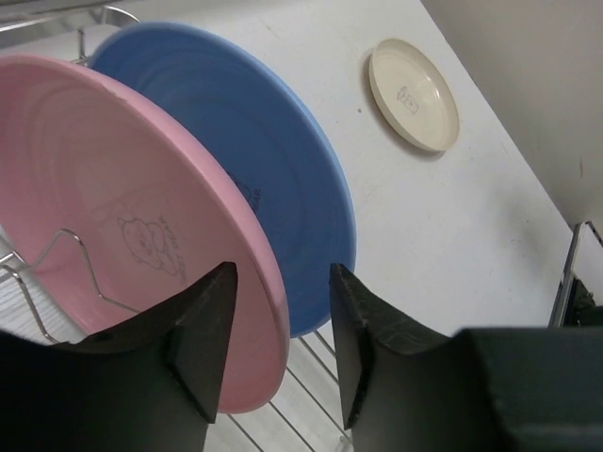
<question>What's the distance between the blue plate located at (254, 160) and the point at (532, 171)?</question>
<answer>The distance is about 804 mm.</answer>
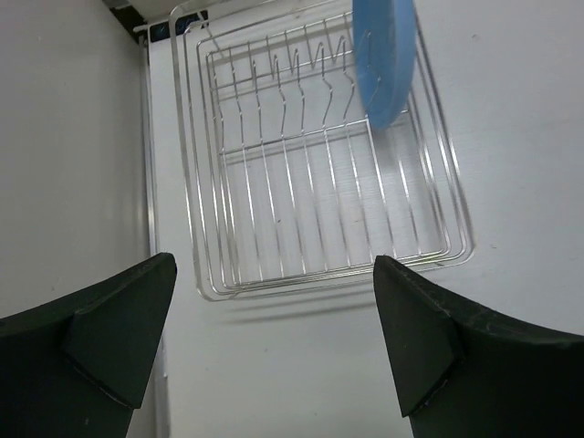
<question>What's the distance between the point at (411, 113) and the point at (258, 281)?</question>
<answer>The distance is about 321 mm.</answer>
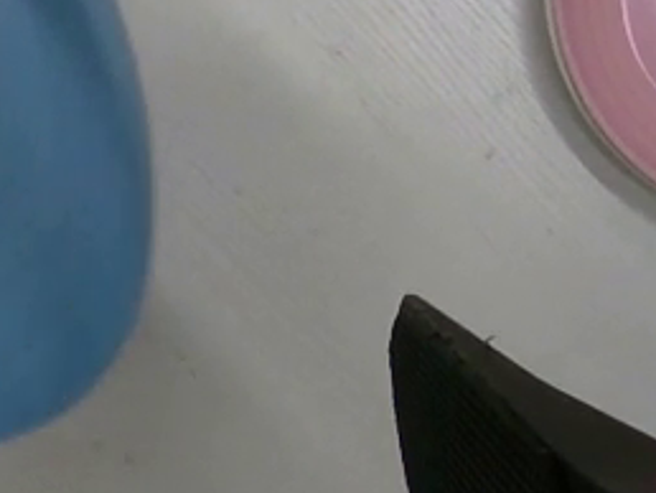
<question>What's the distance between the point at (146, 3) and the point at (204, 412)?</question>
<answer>The distance is about 183 mm.</answer>
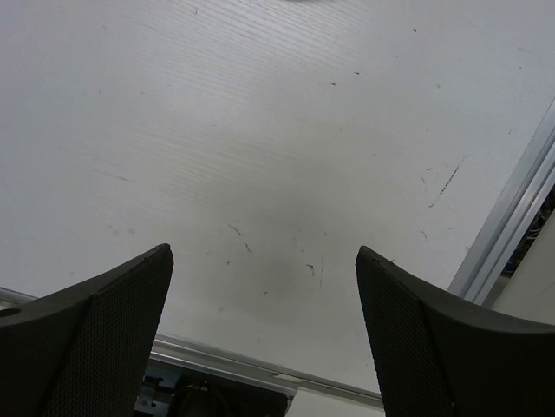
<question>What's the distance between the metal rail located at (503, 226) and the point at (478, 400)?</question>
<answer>The distance is about 343 mm.</answer>
